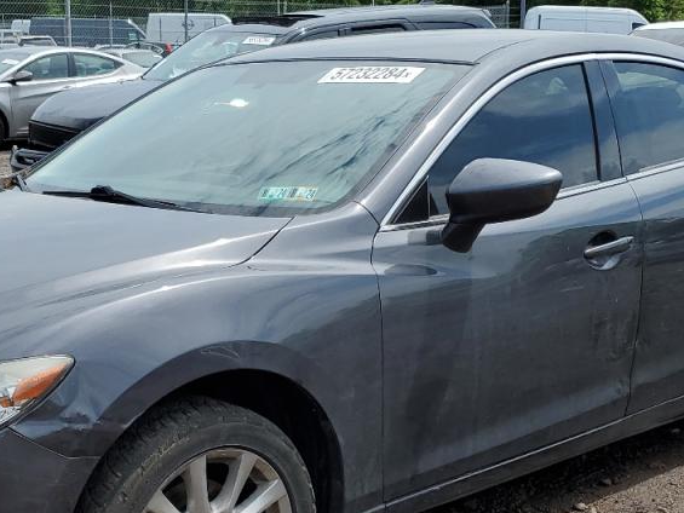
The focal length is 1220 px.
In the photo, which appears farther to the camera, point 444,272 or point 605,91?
point 605,91

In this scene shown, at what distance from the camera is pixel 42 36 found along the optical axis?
88.8 ft

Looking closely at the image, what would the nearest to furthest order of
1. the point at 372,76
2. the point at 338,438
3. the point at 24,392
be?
the point at 24,392, the point at 338,438, the point at 372,76

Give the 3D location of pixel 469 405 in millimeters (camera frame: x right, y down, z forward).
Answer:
(372, 440, 3610)

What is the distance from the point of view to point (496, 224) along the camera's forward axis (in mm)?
3702

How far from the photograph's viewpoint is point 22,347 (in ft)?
8.82

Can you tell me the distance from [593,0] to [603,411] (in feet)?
142

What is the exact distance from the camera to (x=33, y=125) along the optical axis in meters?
11.6

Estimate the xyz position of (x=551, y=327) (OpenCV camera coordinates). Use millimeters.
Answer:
(644, 222, 3842)

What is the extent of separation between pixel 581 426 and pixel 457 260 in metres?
0.88

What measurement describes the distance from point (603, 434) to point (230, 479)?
166 cm

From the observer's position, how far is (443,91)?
378 centimetres

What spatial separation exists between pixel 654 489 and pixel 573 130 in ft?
4.70

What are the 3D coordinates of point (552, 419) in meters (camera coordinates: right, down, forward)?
(0.67, 0.52, 3.93)

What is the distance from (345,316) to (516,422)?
2.73ft

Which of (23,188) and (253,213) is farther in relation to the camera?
(23,188)

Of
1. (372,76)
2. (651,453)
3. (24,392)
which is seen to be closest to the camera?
(24,392)

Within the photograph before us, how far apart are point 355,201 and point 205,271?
0.57m

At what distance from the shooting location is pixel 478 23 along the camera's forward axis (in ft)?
37.2

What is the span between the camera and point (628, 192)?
4.19m

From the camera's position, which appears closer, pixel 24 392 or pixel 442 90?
pixel 24 392

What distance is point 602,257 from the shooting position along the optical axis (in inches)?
158

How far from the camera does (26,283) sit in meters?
2.90
